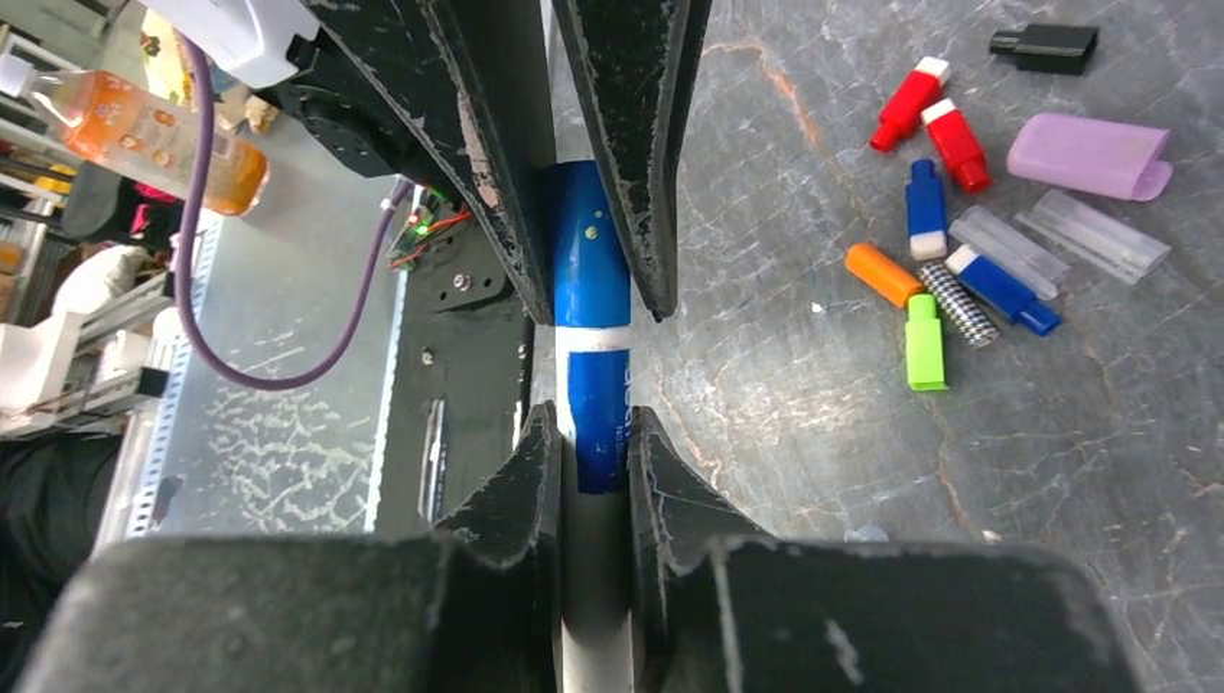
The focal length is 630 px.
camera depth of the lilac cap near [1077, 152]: 208 millimetres
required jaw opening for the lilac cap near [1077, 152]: 24 millimetres
